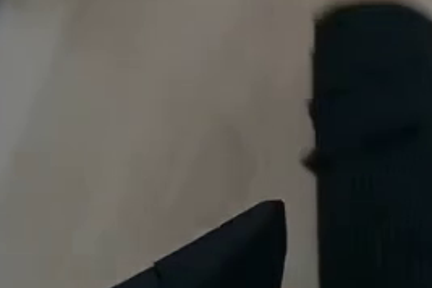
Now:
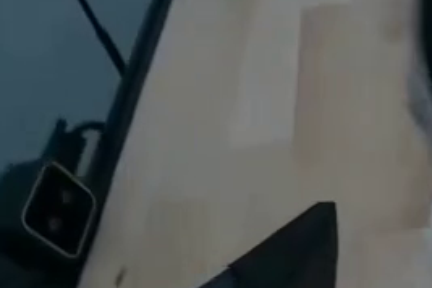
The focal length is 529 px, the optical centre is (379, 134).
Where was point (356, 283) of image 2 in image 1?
hidden
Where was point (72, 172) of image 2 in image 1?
out of view
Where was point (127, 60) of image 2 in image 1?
out of view
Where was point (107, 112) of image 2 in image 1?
out of view
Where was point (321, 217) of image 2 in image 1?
on the gripper
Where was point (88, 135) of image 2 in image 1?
out of view
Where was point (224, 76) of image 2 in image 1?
out of view
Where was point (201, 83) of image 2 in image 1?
out of view
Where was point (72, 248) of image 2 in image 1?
out of view
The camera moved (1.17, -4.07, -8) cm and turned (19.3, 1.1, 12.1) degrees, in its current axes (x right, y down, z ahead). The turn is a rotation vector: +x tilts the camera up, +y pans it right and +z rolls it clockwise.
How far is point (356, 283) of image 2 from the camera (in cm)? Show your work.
Match in image 1: hidden, so can't triangulate
Estimated depth ≈ 26.5 cm
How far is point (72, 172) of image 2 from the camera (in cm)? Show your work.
Match in image 1: out of view, so can't triangulate
Estimated depth ≈ 30.8 cm
